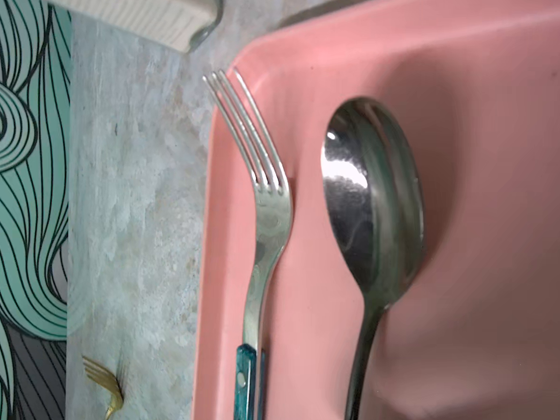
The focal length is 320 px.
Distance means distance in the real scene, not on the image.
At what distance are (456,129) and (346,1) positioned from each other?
6.3 centimetres

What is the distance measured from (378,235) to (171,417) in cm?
22.4

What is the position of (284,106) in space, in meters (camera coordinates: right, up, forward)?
(0.003, 0.037, 0.128)

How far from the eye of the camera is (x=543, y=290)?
60 millimetres

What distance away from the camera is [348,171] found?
81mm

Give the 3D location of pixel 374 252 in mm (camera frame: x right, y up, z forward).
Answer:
(25, -10, 79)

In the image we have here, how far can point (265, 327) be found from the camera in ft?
0.449

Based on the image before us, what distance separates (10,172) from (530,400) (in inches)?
23.10

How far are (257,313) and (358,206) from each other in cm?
7.3

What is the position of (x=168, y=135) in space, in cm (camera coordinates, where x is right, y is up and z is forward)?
(-6.9, 4.4, 22.6)

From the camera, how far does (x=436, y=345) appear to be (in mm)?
79

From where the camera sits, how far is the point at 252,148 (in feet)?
0.433

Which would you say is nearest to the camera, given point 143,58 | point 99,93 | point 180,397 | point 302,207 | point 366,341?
point 366,341

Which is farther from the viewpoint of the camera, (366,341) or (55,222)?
(55,222)

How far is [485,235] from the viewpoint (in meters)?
0.070

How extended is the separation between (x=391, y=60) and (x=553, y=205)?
0.056 m

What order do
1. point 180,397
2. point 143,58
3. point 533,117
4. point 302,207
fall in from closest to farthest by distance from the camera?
point 533,117 < point 302,207 < point 180,397 < point 143,58

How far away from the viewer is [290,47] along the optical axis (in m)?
0.117

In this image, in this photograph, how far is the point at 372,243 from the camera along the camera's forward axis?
0.259ft

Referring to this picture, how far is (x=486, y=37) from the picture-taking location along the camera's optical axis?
0.228 feet

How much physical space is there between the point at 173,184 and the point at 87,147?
0.201 metres

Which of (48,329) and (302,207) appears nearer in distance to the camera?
(302,207)

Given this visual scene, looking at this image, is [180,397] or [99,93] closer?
[180,397]
